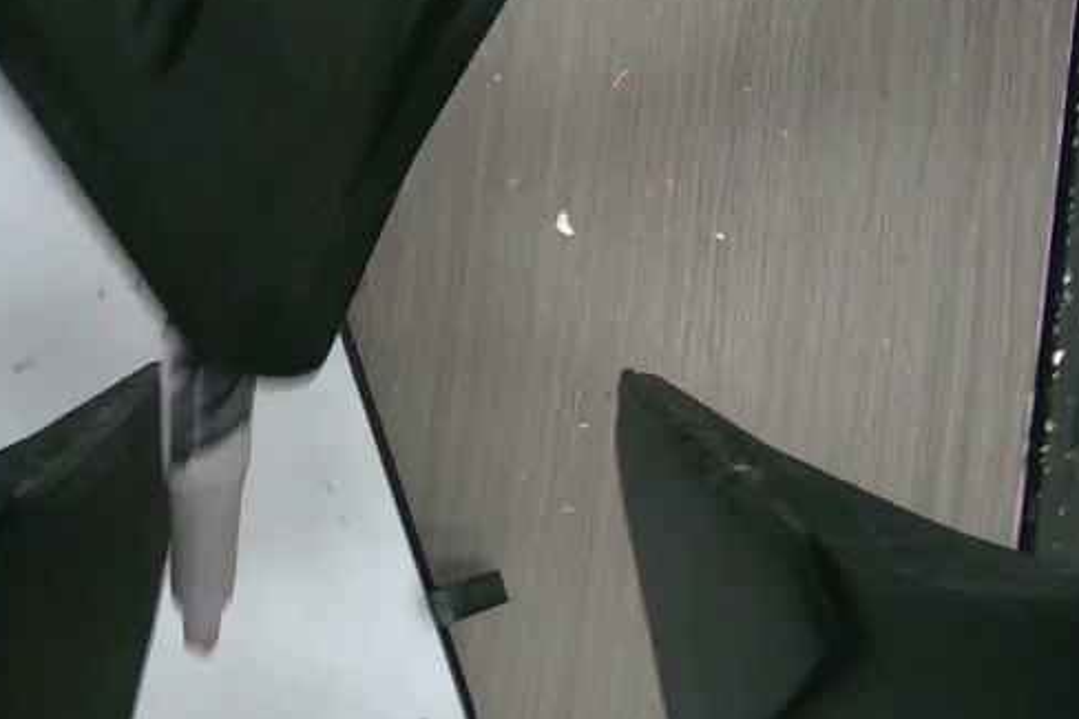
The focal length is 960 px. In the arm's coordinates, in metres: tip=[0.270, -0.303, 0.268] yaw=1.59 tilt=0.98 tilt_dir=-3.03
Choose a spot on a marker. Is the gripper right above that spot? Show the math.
Marker: at (204, 390)
Going straight down, the gripper lands at: (398, 388)
Error right in the image ~ -0.013 m
Error up in the image ~ 0.000 m
Image right, in the arm's axes = (cos(yaw), sin(yaw)) = (cos(1.59), sin(1.59)) = (-0.019, 1.000)
Image up, in the arm's axes = (-sin(yaw), cos(yaw)) = (-1.000, -0.019)
Move = error right * image right + error up * image up = -0.013 * (-0.019, 1.000) + 0.000 * (-1.000, -0.019) = (0.000, -0.013) m
New position = tip + move = (0.270, -0.303) + (0.000, -0.013) = (0.270, -0.316) m
Distance to move = sqrt(0.000**2 + (-0.013)**2) = 0.013 m
Lined up (within 0.02 m)? 0.013 < 0.02, so yes
